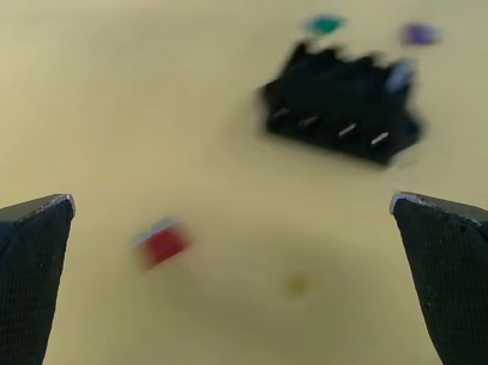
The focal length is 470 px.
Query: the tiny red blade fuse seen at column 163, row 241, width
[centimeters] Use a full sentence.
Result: A grasp on the tiny red blade fuse seen at column 163, row 241 requires a jaw opening of about 1.9 centimetres.
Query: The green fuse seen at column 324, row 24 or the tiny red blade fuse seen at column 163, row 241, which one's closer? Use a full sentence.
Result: In the depth comparison of the tiny red blade fuse seen at column 163, row 241 and the green fuse seen at column 324, row 24, the closer one is the tiny red blade fuse.
